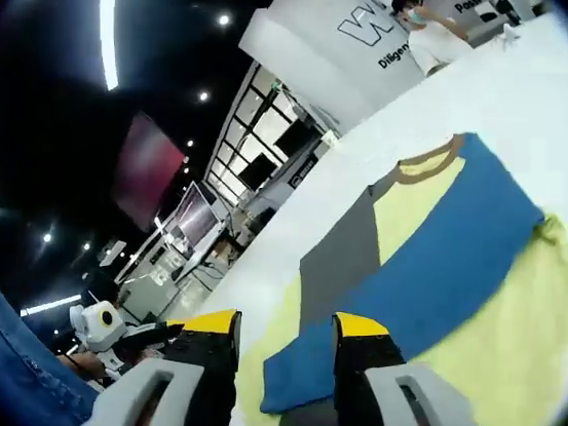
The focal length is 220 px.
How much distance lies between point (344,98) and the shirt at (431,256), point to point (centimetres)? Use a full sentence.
Measured in 3D, the distance from point (344,98) to the shirt at (431,256) is 269.1 cm.
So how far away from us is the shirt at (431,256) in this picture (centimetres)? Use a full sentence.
The camera depth at the shirt at (431,256) is 16.9 cm.
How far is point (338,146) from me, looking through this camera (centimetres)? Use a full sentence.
The camera's distance to point (338,146) comes out to 104.5 cm.
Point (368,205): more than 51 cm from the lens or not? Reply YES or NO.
NO
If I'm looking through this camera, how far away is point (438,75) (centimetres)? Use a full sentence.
The distance from the camera to point (438,75) is 56.8 cm.
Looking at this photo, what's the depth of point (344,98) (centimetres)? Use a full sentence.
The camera depth at point (344,98) is 234.1 cm.
